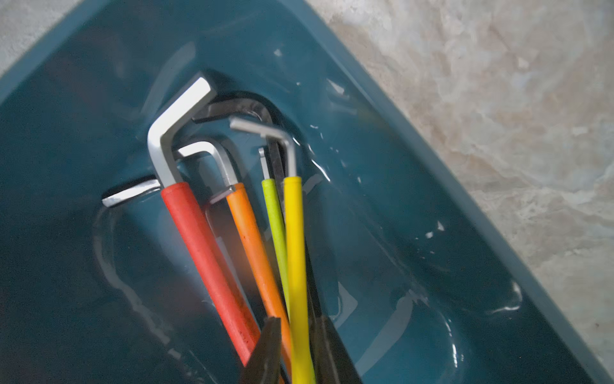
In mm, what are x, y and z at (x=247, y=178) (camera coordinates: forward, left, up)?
(129, 30, 13)

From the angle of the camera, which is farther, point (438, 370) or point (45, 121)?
point (438, 370)

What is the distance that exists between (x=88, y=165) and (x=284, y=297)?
4.49 inches

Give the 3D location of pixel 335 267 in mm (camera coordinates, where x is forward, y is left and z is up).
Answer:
(133, -23, -38)

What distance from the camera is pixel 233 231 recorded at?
13.2 centimetres

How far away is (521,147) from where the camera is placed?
0.14 metres

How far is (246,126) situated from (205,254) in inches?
2.64

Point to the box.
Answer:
(384, 160)

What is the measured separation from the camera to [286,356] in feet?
0.40

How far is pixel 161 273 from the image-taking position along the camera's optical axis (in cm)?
13.3

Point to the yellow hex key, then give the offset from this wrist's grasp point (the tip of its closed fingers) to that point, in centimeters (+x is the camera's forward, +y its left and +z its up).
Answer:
(294,250), offset (0.7, 0.3, 2.9)

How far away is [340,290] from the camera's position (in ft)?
0.44

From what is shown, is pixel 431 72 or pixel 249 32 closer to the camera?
pixel 249 32

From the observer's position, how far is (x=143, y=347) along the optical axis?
13.1 cm

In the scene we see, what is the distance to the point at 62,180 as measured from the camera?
9.3 cm

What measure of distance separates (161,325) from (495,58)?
0.862 feet

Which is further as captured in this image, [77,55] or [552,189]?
[552,189]

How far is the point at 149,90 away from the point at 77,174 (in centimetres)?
5.1

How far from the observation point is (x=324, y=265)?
0.438 feet
